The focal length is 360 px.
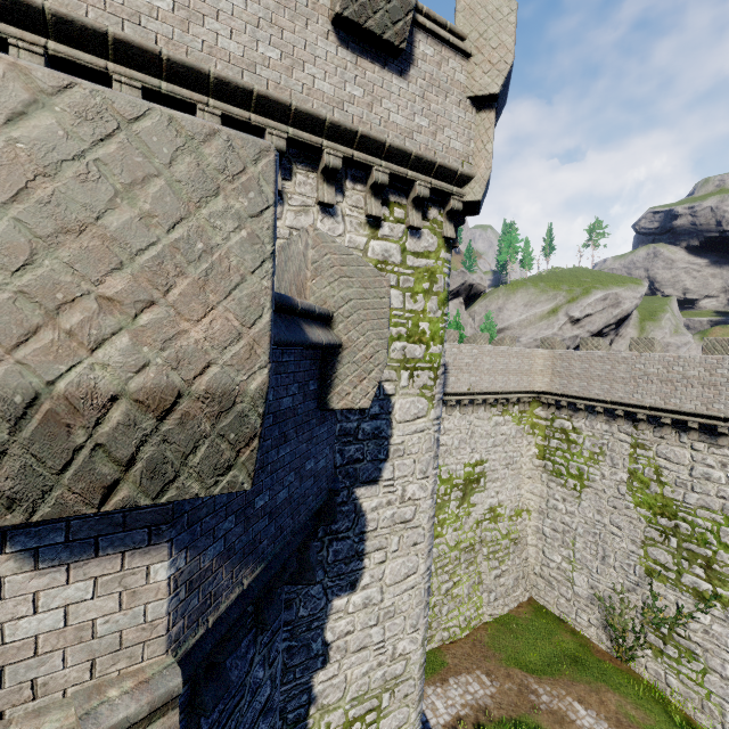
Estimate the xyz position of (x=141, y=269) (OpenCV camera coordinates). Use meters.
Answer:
(-0.92, -0.39, 1.50)

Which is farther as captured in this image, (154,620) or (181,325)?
(154,620)

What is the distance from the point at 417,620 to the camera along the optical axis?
8.49 m

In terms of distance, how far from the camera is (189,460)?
1.79m

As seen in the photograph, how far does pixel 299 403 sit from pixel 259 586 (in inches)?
72.9

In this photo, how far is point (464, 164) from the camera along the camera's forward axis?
776 centimetres

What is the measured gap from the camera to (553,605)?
22.2 m

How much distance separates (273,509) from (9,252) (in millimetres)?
2973

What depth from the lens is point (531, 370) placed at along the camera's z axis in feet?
73.0

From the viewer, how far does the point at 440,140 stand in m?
7.39

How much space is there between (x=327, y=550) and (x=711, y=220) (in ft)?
326

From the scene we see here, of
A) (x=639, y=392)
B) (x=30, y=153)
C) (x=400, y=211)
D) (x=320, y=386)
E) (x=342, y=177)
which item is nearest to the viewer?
(x=30, y=153)

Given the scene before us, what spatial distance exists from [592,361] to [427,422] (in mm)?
16207

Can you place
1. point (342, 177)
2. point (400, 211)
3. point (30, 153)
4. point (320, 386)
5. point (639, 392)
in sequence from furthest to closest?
1. point (639, 392)
2. point (400, 211)
3. point (342, 177)
4. point (320, 386)
5. point (30, 153)

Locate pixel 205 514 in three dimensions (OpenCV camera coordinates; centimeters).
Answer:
(-113, 107, 260)

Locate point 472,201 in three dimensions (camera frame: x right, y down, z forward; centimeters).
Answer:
(234, -355, 792)

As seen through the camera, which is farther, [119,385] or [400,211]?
[400,211]

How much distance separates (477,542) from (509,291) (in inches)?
2019

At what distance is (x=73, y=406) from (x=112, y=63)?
566 centimetres

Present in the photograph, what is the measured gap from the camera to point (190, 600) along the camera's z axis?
2.51 m

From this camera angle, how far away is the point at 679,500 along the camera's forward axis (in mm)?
16984

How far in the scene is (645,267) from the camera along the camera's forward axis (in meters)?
79.9
